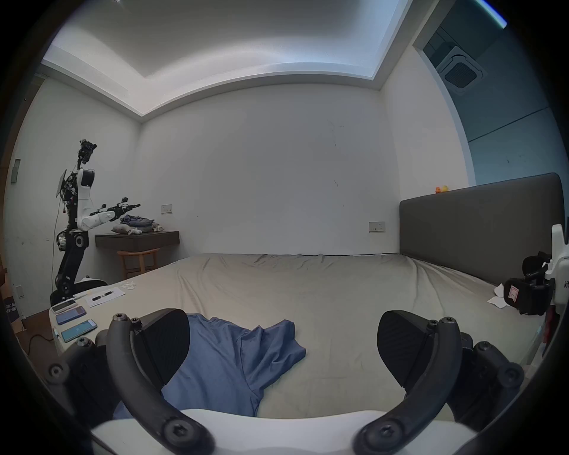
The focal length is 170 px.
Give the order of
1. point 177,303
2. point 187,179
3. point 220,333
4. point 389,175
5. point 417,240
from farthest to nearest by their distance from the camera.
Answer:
point 187,179 > point 389,175 > point 417,240 > point 177,303 > point 220,333

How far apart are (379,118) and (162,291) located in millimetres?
2293

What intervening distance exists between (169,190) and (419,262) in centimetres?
245.2

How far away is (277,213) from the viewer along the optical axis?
1497 millimetres

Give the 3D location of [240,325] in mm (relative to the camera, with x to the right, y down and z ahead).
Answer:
(-138, 303, 458)

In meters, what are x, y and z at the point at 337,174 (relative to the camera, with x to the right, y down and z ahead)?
(0.476, -0.490, 1.441)

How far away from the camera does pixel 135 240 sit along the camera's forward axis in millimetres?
1019

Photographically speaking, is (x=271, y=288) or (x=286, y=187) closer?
(x=271, y=288)

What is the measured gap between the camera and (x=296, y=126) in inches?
56.89

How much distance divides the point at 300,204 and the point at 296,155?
0.458m

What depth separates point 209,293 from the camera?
2.216 ft

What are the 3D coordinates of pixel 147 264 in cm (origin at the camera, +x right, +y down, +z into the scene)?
(-136.9, 36.2, 129.5)

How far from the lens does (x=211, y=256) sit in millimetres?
1416

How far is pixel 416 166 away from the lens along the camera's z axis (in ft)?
3.594

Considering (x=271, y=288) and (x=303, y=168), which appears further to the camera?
(x=303, y=168)

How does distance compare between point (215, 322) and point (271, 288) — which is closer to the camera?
point (215, 322)

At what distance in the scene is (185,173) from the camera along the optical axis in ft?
5.085

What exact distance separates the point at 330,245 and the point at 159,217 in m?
1.877

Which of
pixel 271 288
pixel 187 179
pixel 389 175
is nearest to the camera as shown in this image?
pixel 271 288

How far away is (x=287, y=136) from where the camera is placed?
4.777ft

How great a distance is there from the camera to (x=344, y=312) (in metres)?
0.518

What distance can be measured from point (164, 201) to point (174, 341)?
2.036 m

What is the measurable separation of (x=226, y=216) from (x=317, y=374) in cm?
147.3
